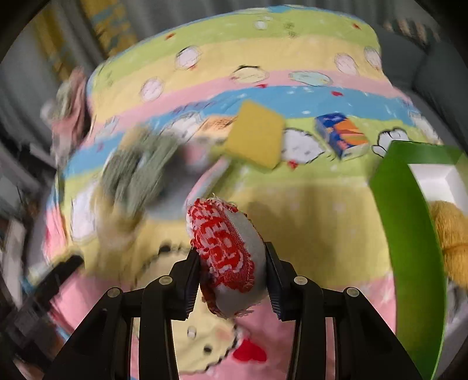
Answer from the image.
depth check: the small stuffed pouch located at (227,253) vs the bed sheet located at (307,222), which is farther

The bed sheet.

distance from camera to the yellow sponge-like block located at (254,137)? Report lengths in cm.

20.1 cm.

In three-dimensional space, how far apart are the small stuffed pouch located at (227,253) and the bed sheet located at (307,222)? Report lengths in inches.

4.4 in.

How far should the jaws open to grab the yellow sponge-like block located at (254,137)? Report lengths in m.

0.064 m.

